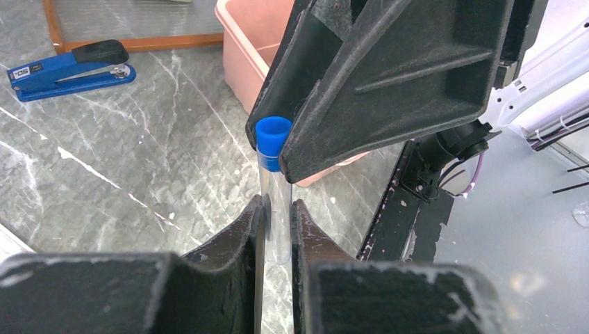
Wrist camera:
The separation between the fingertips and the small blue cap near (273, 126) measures 0.055m.
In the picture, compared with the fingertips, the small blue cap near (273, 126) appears higher.
